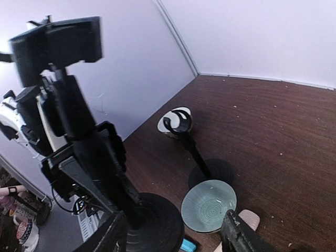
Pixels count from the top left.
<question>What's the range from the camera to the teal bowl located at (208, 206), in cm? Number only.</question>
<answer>33.9</answer>
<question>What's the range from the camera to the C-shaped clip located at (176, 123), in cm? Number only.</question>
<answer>30.5</answer>
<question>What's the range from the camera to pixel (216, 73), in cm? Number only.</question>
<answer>84.6</answer>
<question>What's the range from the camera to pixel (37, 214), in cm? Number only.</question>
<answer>61.1</answer>
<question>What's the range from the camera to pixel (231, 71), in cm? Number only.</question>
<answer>74.9</answer>
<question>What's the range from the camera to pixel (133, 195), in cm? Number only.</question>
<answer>15.1</answer>
